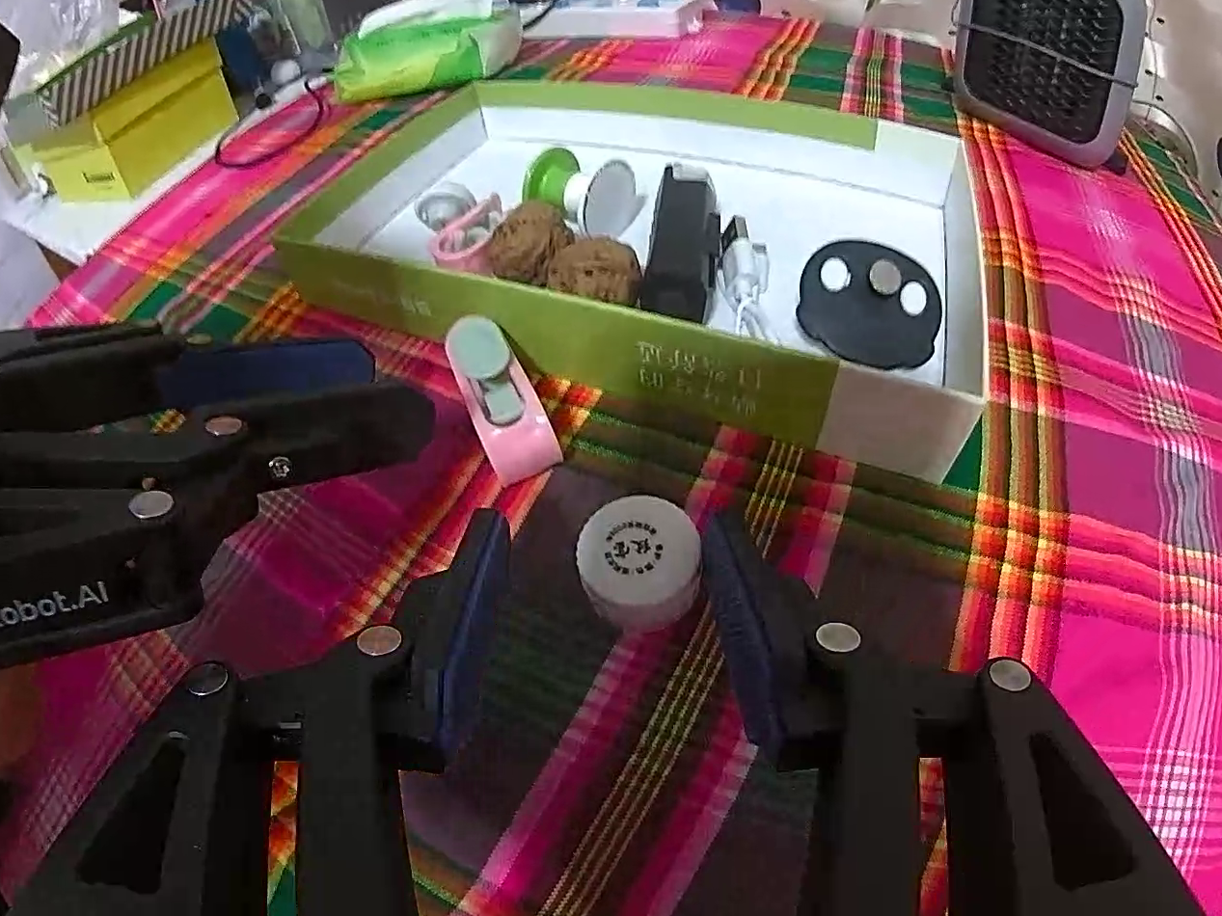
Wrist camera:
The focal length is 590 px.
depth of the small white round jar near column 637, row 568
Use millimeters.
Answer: Roughly 121mm.
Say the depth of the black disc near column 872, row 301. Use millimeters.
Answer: Roughly 166mm.
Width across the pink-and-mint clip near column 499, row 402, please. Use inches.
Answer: Roughly 0.7in.
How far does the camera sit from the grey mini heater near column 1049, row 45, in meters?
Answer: Roughly 0.227m.
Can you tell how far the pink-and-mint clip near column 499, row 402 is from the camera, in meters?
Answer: Roughly 0.155m.
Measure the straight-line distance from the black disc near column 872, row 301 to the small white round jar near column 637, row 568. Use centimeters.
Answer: Roughly 10.8cm.
